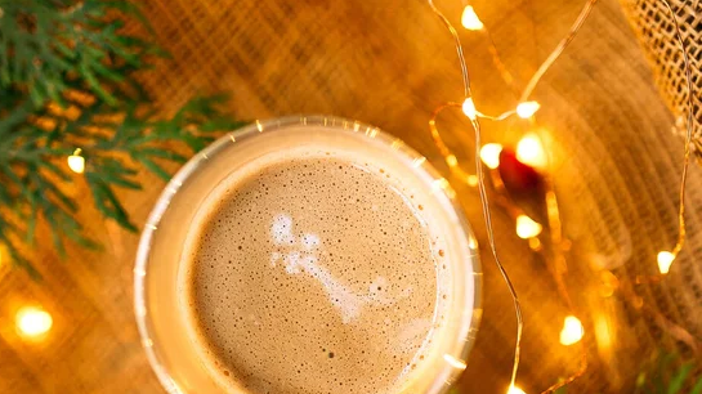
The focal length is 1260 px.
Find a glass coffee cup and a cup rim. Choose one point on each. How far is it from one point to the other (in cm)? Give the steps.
Glass coffee cup: pixel (307, 289), depth ≈ 32.0 cm
Cup rim: pixel (146, 254), depth ≈ 30.9 cm
Offset in the image plane ≈ 4.1 cm
Depth offset = 32.0 − 30.9 = 1.1 cm
Straight-line distance = √(offset in the image plane² + depth offset²) = √(4.1² + 1.1²) = 4.2 cm
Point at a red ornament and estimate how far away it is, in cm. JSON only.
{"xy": [519, 175], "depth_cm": 32.1}
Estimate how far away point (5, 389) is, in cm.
32.9
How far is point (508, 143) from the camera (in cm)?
32.5
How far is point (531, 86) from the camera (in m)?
0.314
